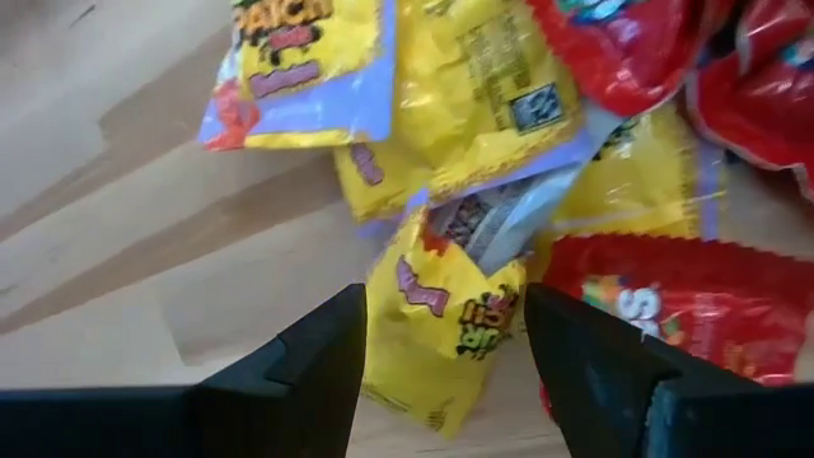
Please say distance from gripper finger tip until the yellow wrapped candy near column 453, row 317. Use cm. Digits only. -> 0.5
